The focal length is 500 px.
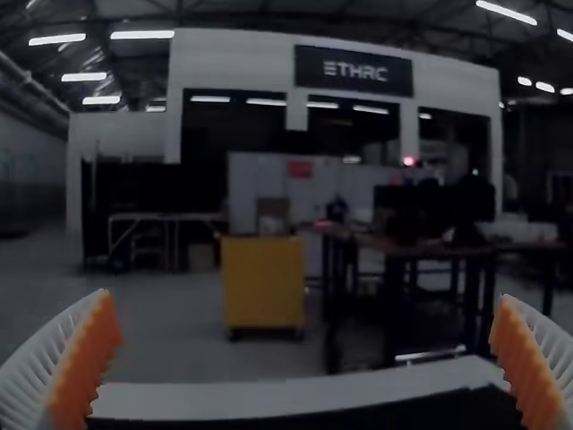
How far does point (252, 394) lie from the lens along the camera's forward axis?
1.108 meters

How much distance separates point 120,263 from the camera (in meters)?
6.117

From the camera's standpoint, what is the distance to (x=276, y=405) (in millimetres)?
1054

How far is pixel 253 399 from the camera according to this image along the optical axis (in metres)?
1.082

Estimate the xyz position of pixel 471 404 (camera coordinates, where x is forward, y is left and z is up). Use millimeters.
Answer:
(1034, -382, -424)

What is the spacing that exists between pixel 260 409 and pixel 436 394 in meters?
0.431

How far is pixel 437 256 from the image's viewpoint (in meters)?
3.187

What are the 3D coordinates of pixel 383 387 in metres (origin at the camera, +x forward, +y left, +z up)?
(1.176, -0.188, -0.411)

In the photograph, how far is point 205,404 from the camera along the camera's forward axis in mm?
1030

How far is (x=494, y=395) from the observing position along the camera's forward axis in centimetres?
107.5

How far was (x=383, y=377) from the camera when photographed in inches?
48.78

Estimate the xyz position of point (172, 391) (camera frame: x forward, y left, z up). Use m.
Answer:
(1.086, 0.327, -0.400)

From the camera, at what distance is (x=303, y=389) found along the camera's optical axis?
3.809 ft
